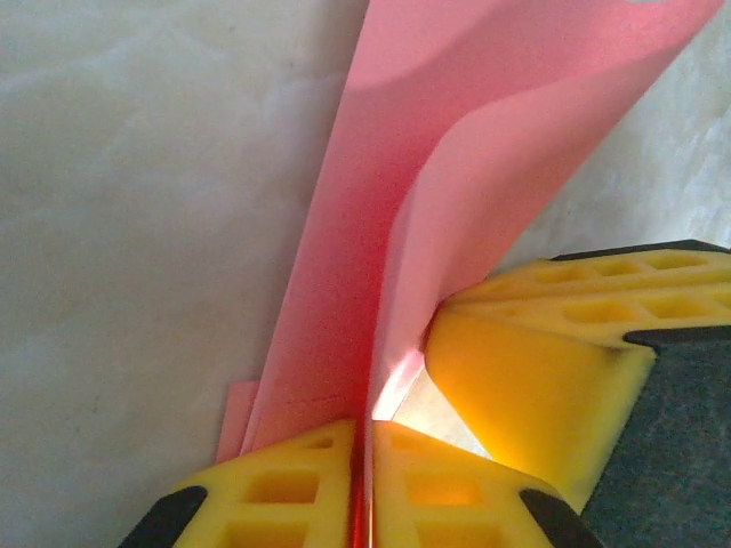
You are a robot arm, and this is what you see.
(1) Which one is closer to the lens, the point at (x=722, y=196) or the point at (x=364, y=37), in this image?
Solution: point at (x=364, y=37)
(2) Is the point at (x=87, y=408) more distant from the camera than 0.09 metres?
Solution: no
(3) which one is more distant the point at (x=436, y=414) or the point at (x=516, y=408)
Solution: point at (x=436, y=414)
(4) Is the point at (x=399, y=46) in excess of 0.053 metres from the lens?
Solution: yes
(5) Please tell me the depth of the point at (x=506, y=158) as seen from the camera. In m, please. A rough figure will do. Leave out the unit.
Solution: 0.09
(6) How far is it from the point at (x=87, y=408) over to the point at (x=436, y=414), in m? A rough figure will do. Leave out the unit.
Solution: 0.08
